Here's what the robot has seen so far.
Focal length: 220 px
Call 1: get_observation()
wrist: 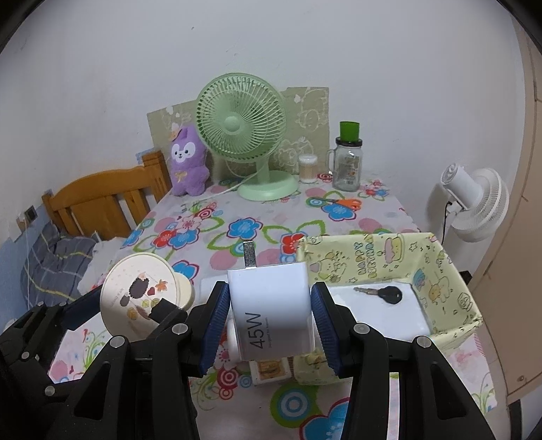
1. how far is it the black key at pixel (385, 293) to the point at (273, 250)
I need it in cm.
21.0 cm
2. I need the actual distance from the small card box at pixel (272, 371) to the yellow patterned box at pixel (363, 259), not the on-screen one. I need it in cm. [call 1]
17.9 cm
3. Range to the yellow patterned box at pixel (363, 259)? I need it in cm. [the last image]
26.4 cm
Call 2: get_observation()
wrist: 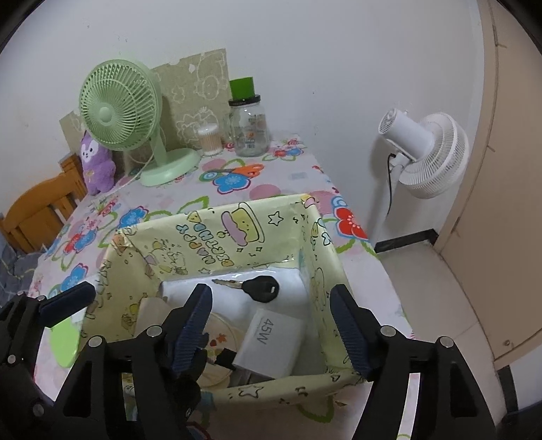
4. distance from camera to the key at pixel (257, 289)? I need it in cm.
21.7 cm
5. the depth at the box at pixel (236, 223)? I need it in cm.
19.4 cm
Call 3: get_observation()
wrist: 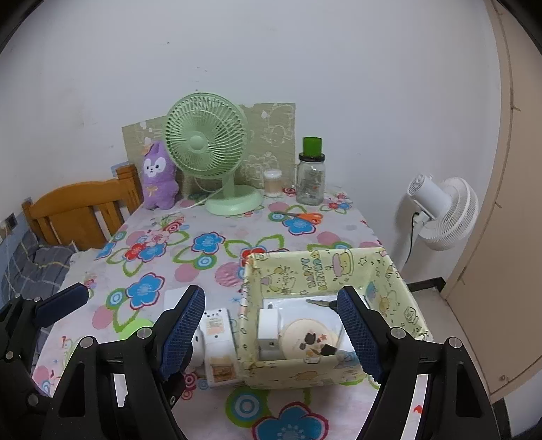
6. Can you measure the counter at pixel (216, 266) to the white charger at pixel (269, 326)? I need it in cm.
19.8 cm
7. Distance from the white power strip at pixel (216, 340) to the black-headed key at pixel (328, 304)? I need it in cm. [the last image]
17.4 cm
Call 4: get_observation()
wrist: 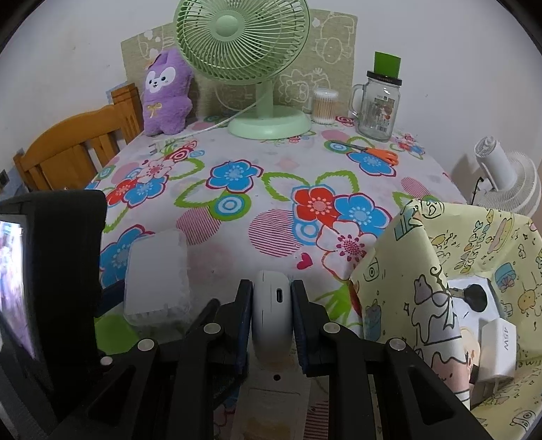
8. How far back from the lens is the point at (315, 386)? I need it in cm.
11.6 cm
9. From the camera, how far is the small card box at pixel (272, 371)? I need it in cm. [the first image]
19.4 cm
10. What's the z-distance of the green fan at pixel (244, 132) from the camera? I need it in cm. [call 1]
43.0 cm
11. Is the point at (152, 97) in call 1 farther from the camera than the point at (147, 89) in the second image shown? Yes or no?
yes
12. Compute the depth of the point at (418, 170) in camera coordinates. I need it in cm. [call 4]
31.4 cm
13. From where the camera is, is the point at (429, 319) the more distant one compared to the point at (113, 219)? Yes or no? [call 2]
yes
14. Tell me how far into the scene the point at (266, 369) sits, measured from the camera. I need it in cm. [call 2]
13.4 cm
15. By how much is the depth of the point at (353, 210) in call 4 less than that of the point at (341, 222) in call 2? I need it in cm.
6.0 cm
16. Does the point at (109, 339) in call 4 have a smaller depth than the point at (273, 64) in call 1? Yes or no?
yes
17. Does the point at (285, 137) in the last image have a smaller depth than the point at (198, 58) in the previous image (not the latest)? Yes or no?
yes
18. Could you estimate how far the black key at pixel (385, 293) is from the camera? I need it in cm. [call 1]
26.9 cm
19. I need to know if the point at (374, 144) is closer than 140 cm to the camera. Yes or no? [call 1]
yes
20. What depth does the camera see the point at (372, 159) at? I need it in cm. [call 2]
70.8 cm
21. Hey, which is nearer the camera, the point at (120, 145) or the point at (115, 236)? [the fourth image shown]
the point at (115, 236)
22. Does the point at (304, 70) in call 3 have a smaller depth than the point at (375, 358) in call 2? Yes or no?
no
